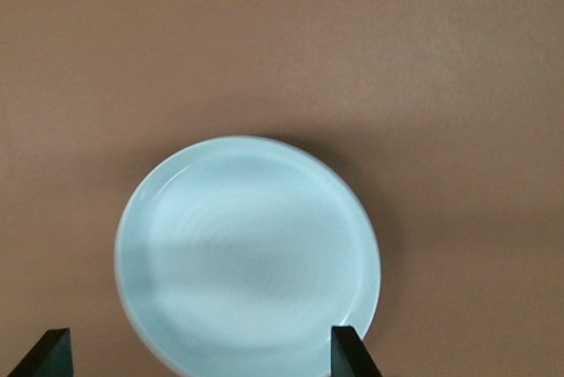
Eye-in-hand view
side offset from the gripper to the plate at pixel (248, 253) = right by 2.6 cm
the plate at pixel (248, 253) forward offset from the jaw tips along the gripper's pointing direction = 15.6 cm
